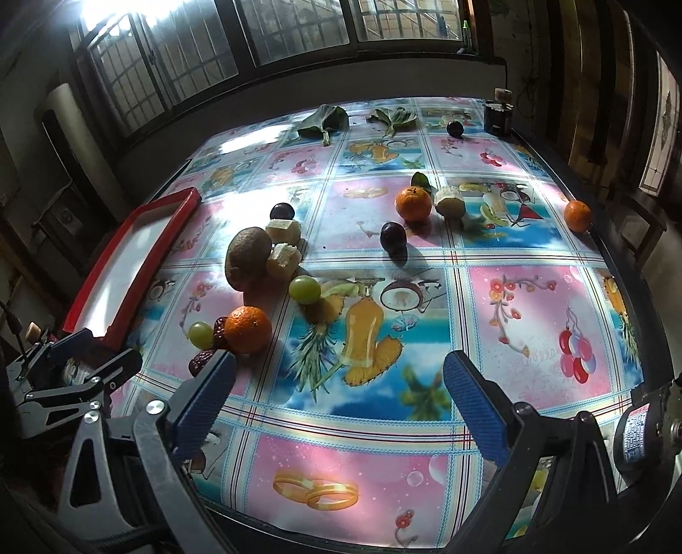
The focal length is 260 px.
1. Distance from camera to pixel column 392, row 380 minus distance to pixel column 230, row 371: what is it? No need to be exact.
2 in
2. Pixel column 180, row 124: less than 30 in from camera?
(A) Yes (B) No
B
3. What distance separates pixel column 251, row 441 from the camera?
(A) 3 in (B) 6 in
B
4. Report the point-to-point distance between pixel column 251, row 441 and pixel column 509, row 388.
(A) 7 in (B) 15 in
A
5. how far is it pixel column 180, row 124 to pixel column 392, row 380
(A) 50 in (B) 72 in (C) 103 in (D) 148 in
B
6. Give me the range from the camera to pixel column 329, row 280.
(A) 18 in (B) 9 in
B
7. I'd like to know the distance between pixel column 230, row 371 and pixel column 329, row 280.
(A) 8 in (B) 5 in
B
